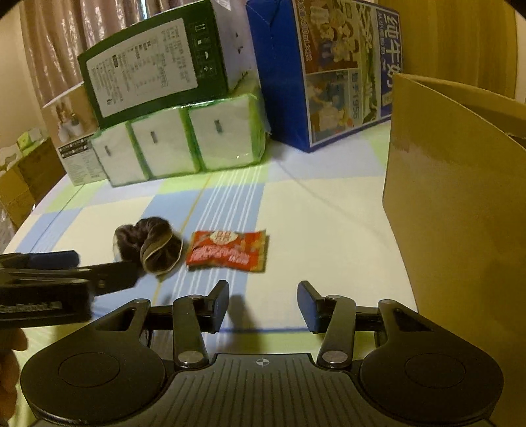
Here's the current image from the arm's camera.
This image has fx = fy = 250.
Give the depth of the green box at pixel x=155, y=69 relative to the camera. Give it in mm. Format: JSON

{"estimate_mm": 230}

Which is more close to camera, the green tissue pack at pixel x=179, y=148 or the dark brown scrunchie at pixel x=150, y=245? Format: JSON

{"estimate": "dark brown scrunchie"}

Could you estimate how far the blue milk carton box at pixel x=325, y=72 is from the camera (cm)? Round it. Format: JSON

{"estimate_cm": 27}

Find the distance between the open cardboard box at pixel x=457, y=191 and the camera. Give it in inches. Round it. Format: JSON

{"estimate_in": 3}

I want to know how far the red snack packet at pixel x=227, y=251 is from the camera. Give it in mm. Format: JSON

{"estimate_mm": 195}

